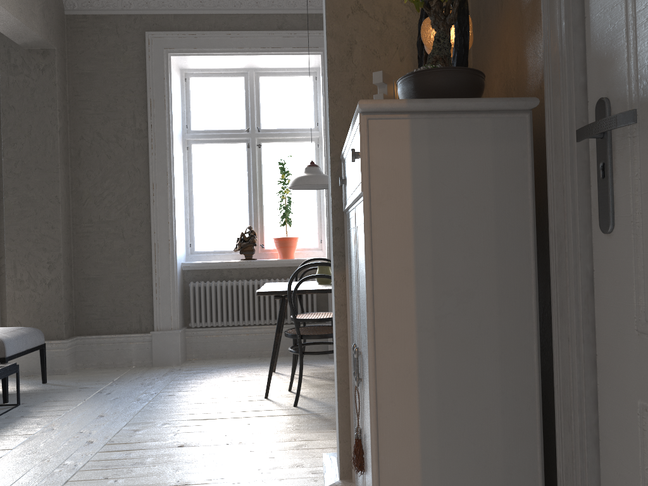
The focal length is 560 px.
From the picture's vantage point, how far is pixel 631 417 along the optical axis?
0.90 m

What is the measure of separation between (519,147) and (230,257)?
4560mm

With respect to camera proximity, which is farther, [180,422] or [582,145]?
[180,422]

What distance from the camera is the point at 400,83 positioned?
1.22 meters

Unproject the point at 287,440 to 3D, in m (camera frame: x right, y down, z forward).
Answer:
(-0.32, 1.03, 2.94)

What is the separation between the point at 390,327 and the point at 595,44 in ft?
2.06

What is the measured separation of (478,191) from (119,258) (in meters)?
4.52

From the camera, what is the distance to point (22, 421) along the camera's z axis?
3425 mm

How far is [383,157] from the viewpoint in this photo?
1.09 meters

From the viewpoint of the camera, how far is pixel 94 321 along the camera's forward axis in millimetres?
4967

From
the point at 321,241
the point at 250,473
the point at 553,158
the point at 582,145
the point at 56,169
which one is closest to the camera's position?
the point at 582,145

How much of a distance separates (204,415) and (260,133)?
292 centimetres

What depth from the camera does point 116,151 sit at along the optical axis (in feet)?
16.4

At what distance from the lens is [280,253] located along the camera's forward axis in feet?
17.4

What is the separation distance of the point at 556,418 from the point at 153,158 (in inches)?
180

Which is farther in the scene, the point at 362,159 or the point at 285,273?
the point at 285,273

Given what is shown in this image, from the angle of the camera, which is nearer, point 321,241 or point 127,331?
point 127,331

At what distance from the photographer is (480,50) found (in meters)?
1.68

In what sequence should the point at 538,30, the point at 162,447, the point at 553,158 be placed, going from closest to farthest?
the point at 553,158
the point at 538,30
the point at 162,447

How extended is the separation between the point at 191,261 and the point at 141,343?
90 cm

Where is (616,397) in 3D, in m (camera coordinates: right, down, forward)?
(0.45, 0.26, 0.94)

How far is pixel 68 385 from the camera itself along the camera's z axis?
433 centimetres

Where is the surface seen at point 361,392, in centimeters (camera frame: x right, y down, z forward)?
(3, 37, 138)
